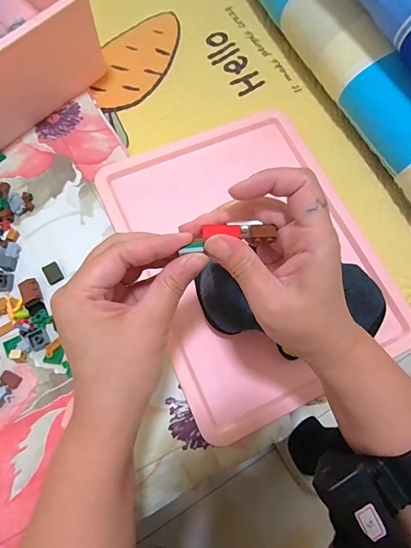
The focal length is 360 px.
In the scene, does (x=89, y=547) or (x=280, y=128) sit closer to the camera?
(x=89, y=547)

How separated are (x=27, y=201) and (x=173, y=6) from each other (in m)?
0.345

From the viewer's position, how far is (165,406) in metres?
0.330

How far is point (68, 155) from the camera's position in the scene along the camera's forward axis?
418 mm

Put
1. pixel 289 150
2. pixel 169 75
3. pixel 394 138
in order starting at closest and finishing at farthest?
pixel 394 138 → pixel 289 150 → pixel 169 75

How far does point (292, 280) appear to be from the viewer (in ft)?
0.746

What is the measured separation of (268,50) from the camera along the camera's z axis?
0.475 metres

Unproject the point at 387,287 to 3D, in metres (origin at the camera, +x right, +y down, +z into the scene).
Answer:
(0.186, 0.014, 0.373)

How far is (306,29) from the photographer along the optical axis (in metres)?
0.421

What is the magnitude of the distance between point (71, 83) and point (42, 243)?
20.3 cm

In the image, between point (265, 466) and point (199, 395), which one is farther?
point (265, 466)

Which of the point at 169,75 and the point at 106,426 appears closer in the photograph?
the point at 106,426

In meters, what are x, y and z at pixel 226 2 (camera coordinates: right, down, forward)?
(0.029, -0.377, 0.507)

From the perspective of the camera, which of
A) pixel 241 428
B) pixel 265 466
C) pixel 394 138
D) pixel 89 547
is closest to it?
pixel 89 547

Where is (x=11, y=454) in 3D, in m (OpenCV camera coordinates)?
(-0.166, 0.154, 0.312)

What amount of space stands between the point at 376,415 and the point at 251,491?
567 millimetres

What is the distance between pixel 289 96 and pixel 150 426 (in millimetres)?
408

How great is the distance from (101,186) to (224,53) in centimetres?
25.2

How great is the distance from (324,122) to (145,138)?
8.59 inches

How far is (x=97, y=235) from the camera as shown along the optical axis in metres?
0.389

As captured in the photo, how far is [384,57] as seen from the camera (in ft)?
1.240

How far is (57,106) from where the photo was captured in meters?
0.443

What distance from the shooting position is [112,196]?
1.290 feet
